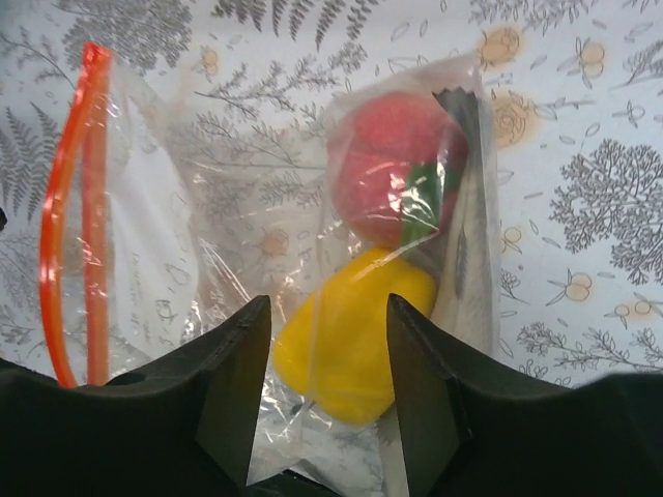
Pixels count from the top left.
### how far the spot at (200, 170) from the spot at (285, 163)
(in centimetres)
6.5 centimetres.

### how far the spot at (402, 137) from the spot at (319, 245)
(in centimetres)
10.9 centimetres.

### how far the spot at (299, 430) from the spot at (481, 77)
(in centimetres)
24.2 centimetres.

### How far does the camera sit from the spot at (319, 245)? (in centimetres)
25.7 centimetres.

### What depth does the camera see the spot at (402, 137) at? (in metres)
0.164 metres.

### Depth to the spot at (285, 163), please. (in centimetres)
26.1 centimetres.

